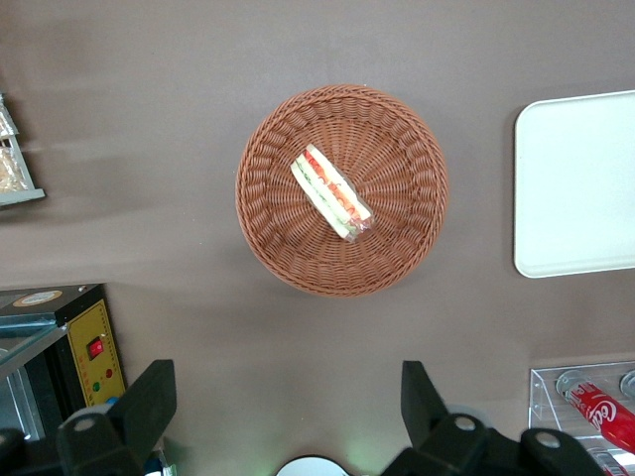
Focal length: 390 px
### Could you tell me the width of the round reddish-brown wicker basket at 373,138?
288 millimeters

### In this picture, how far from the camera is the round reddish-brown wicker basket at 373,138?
550 millimeters

